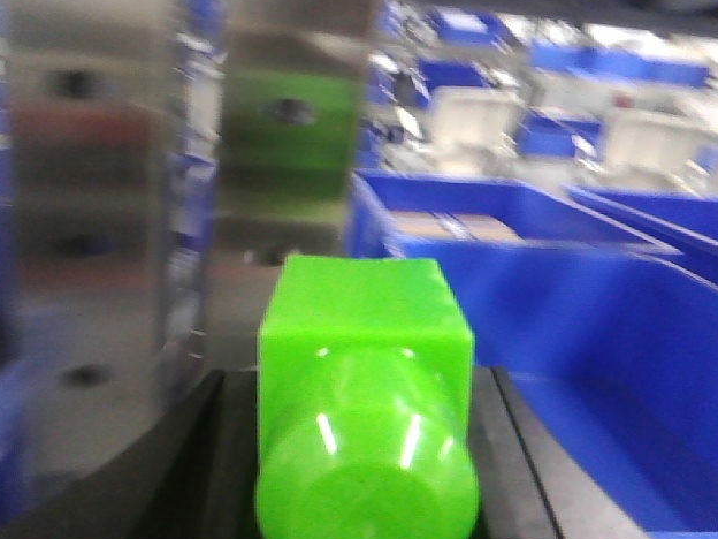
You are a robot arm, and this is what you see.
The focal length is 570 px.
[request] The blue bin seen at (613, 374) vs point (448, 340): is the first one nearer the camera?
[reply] No.
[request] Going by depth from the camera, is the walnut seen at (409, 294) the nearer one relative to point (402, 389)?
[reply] Not found.
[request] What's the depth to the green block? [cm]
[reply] 8.8 cm.
